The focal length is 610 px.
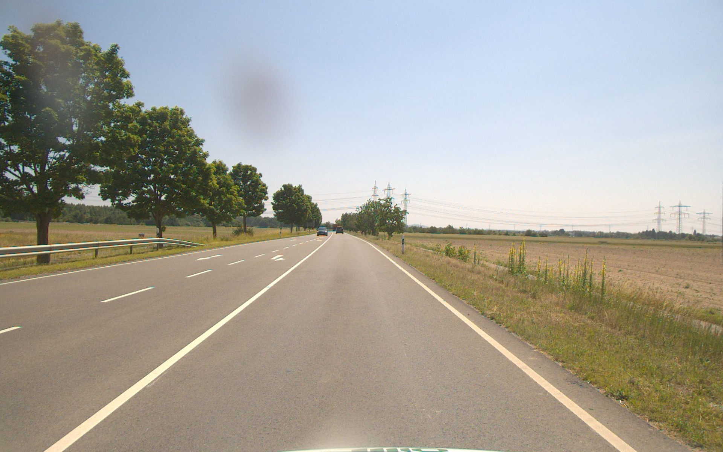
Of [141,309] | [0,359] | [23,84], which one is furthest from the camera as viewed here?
[23,84]

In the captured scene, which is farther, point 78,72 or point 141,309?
point 78,72

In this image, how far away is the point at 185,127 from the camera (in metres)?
41.9

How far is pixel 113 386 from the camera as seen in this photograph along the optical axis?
572 cm

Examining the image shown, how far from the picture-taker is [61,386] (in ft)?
18.7

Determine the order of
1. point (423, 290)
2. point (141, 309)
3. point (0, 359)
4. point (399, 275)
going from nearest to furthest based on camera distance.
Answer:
point (0, 359)
point (141, 309)
point (423, 290)
point (399, 275)

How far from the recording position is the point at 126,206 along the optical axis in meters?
41.0

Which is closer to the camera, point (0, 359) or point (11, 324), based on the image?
point (0, 359)

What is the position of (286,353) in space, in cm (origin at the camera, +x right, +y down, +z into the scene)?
(-97, 150, 730)

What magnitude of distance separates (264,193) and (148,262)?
47674 millimetres

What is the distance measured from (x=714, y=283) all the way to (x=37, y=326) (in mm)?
35412

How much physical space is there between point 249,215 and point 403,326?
63689mm

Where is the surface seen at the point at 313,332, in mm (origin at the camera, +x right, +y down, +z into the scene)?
(-765, 1496, 8685)

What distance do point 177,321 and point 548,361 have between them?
5682 mm

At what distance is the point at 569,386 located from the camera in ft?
19.4

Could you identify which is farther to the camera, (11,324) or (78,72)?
(78,72)

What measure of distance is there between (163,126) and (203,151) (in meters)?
3.01

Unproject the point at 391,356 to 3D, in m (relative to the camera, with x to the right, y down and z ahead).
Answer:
(0.29, 1.51, 7.18)

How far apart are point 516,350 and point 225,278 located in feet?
37.7

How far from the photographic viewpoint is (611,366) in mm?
6695

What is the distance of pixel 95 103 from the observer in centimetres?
2496

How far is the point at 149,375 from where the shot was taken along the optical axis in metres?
6.09

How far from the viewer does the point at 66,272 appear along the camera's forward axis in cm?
1907
